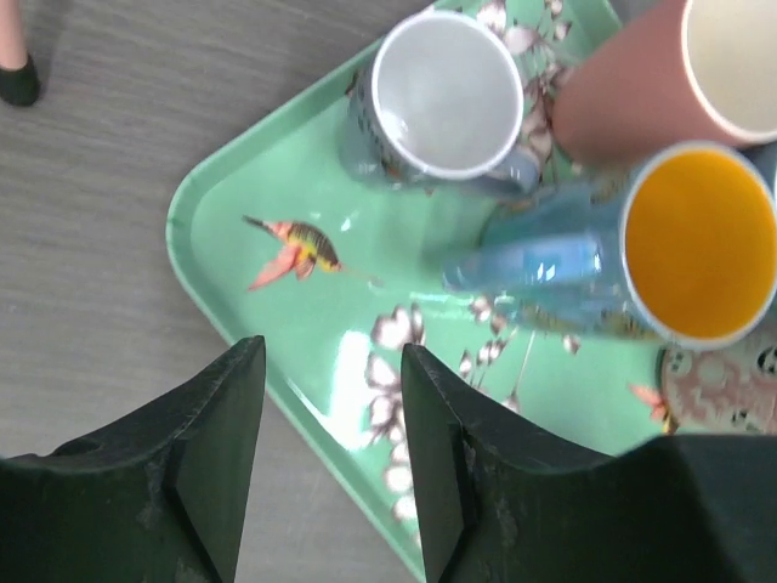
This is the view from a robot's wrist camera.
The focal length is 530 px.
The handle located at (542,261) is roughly 2.0 centimeters across.
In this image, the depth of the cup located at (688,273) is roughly 25.4 centimeters.
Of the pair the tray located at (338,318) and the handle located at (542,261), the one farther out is the tray.
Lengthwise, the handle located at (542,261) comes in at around 7.1 centimeters.
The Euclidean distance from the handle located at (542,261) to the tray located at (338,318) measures 12.0 centimeters.
